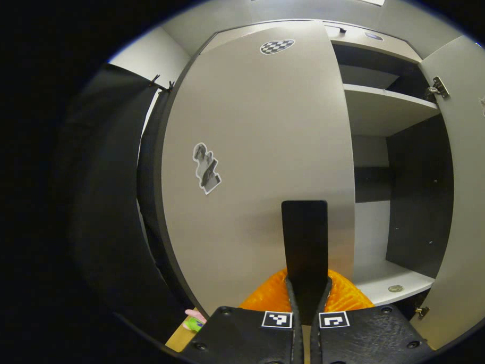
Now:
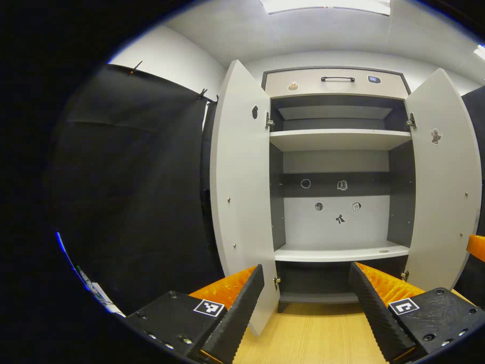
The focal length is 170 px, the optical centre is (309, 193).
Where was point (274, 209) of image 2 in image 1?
hidden
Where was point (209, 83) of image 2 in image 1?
[167, 72]
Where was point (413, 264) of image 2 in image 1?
[439, 303]
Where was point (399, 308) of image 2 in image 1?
on the gripper
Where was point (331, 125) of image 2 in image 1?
hidden
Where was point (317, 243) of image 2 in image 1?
hidden
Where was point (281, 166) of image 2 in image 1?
hidden
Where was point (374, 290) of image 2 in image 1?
on the gripper
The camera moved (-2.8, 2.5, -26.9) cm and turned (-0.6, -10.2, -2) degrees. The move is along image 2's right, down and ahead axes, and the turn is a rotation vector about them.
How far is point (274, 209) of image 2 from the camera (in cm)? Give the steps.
Same point in image 1: hidden, so can't triangulate
Depth by eye ≈ 63.0 cm
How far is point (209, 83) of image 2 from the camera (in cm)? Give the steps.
Same point in image 1: (167, 72)
Lens distortion: too large to triangulate
Depth by eye ≈ 100.7 cm
